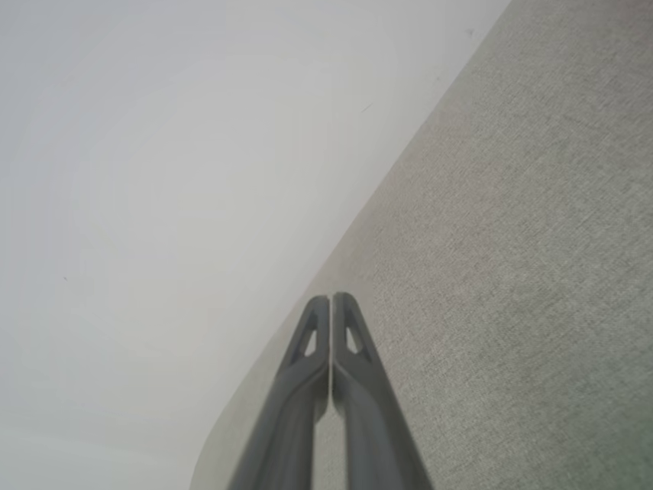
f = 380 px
The spot at (375, 277) — depth?
A: 0.058 m B: 0.182 m C: 0.322 m D: 0.102 m
Answer: C
Measured from the camera, is the spot at (635, 17) farther than the spot at (154, 94)?
A: Yes B: No
Answer: B
Checking: how far is the spot at (240, 4) from the spot at (375, 277)?
A: 0.384 m B: 0.193 m
Answer: A
Seen from the camera, which is farther off, the spot at (595, 355) or the spot at (388, 46)?
A: the spot at (595, 355) B: the spot at (388, 46)
Answer: B
the spot at (383, 122) or the spot at (240, 4) nearer to camera
A: the spot at (383, 122) B: the spot at (240, 4)
Answer: B
Distance, the spot at (388, 46) to the spot at (595, 355)?
A: 0.959 m B: 0.488 m
Answer: B
Length of the straight line joining the spot at (154, 94) and the spot at (635, 17)?
A: 1.045 m B: 2.157 m C: 0.506 m
Answer: C
